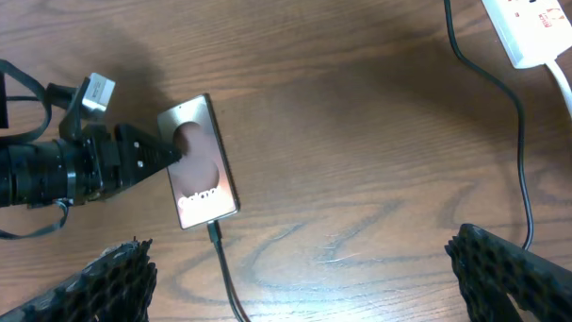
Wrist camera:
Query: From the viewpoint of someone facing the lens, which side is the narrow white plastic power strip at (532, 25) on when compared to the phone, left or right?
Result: Left
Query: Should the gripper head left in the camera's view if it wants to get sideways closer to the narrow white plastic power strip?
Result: No
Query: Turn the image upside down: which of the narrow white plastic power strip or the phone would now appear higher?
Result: The phone
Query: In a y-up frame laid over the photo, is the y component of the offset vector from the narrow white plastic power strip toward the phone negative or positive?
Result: Negative
